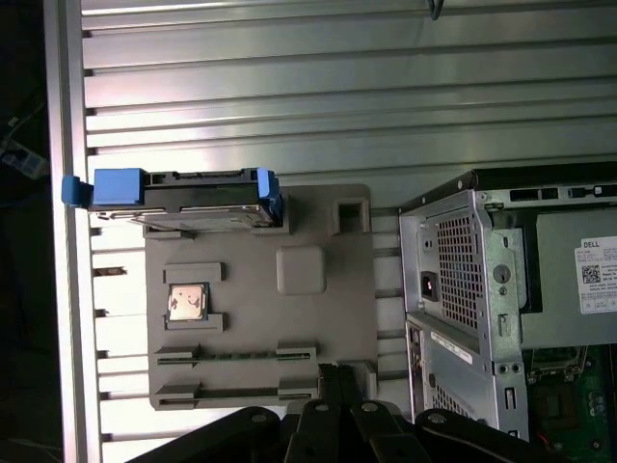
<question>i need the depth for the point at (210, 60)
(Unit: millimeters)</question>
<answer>Around 379 mm.</answer>
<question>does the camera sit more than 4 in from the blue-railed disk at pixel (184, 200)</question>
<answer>Yes</answer>
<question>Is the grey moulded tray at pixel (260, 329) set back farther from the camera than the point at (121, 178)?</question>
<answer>Yes</answer>
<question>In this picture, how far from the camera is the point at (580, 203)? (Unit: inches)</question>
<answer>Roughly 8.1 in from the viewpoint.</answer>
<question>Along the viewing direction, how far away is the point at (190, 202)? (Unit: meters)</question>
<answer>About 0.219 m from the camera.</answer>
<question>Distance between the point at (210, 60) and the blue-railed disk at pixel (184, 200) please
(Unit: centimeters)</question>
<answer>Straight line: 22.5 cm.</answer>
